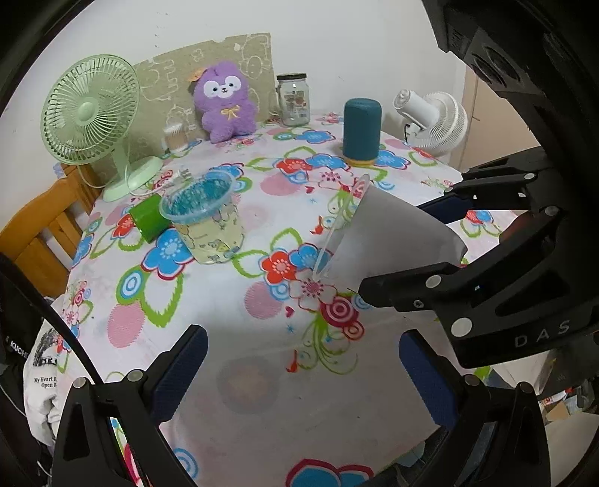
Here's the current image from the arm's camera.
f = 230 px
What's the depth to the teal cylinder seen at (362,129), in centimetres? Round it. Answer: 30 centimetres
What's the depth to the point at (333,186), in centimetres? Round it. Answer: 30 centimetres
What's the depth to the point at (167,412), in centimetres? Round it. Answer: 6 centimetres
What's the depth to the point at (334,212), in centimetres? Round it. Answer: 27 centimetres
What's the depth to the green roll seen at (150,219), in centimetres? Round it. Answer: 24 centimetres
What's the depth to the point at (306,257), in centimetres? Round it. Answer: 22 centimetres
